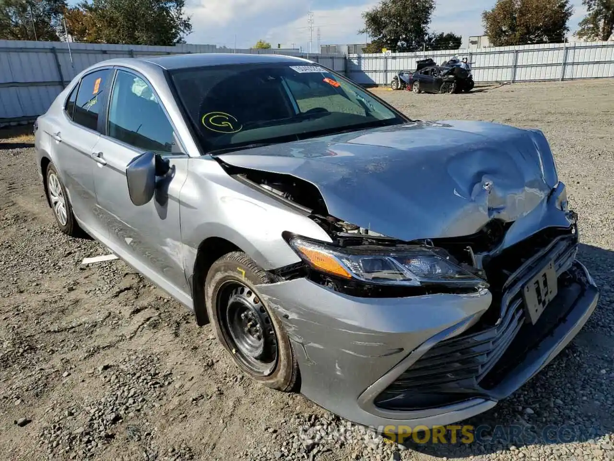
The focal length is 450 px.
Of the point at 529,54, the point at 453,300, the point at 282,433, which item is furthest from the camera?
the point at 529,54

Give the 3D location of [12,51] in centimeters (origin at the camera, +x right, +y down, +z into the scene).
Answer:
(-960, -582, 1482)

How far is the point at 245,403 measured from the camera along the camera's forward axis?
2.35 meters

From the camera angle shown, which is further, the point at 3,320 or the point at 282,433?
the point at 3,320

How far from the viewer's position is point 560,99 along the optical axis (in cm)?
1606

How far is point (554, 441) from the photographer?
201cm

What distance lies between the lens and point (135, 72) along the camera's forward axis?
3.15 metres

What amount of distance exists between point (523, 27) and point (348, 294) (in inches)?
1767

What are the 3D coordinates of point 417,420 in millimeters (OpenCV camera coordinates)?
(438, 753, 1802)

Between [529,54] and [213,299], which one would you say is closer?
[213,299]

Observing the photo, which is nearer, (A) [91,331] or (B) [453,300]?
(B) [453,300]

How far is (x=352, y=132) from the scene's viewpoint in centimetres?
293

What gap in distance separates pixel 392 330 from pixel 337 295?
0.82 ft

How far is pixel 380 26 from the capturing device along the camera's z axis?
43.7 metres

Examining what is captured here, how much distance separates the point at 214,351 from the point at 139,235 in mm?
887

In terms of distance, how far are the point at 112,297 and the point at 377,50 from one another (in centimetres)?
4499

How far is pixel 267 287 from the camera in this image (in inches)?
78.8

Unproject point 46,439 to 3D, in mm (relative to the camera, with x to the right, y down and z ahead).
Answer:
(-1248, 1002, 2182)

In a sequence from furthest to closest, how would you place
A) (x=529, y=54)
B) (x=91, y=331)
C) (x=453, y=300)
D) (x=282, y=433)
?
1. (x=529, y=54)
2. (x=91, y=331)
3. (x=282, y=433)
4. (x=453, y=300)

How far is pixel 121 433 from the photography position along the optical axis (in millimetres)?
2195

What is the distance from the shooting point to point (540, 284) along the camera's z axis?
7.11ft

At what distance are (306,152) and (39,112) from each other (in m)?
16.7

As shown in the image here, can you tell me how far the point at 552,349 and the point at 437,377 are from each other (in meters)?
0.68
